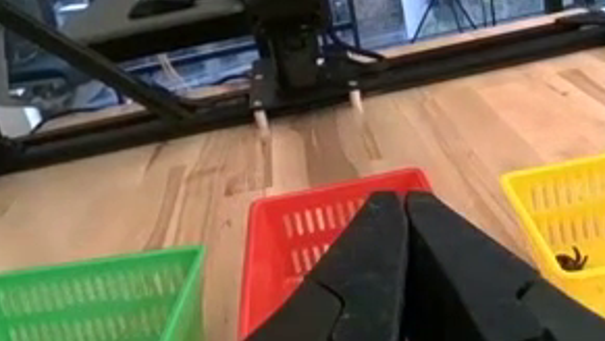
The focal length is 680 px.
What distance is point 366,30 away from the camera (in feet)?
11.592

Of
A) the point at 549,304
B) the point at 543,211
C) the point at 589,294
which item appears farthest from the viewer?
the point at 543,211

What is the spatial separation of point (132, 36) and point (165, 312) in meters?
0.818

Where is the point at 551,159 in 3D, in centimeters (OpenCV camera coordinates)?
(20.1, -0.9, 53.2)

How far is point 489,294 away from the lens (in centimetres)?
7.1

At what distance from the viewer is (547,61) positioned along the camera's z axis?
29.34 inches

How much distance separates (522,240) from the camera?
43.9 centimetres

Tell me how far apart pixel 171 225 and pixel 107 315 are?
0.514ft

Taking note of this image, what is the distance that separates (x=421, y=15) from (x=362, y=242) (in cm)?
354.6

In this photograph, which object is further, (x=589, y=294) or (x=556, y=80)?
(x=556, y=80)

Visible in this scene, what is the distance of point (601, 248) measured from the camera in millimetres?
403

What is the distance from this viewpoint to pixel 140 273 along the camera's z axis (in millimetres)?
410

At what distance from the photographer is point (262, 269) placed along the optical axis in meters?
0.392

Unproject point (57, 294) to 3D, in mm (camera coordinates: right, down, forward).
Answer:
(-146, 73, 423)

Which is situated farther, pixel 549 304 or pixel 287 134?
pixel 287 134

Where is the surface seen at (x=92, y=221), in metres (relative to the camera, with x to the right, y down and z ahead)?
(-0.184, 0.043, 0.614)

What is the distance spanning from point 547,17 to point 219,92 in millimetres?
453

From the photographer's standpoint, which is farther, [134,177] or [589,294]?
[134,177]

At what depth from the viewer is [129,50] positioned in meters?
1.151

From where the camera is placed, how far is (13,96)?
280.7 cm

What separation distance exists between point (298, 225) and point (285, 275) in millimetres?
33

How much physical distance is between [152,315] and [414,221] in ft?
1.136

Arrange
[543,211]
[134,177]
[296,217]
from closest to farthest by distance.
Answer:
[543,211]
[296,217]
[134,177]
